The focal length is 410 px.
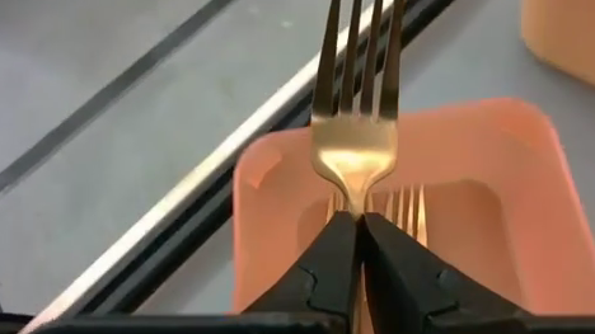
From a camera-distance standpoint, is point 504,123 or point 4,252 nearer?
point 504,123

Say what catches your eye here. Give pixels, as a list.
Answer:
- gold fork (356,116)
- salmon bin (547,205)

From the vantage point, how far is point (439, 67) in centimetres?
24.2

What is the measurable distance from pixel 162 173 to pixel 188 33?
0.55 metres

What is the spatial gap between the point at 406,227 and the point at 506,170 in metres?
0.06

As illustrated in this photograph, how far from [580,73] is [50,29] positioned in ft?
6.42

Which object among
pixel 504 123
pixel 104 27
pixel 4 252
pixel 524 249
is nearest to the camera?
pixel 504 123

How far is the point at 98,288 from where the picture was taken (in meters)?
0.22

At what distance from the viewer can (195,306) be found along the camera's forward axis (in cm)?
22.2

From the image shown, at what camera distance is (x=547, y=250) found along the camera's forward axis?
0.19 m

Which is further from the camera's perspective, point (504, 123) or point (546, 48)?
point (546, 48)

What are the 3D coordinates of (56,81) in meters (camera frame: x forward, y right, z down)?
(1.577, -0.898, -0.319)

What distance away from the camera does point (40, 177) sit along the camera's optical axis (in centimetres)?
141.7

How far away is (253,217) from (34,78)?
5.820 ft

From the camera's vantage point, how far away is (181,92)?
1416 mm

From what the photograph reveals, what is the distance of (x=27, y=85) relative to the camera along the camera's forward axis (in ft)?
5.26

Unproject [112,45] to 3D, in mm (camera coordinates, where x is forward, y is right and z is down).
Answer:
(1585, -698, -463)

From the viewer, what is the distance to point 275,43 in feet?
4.59
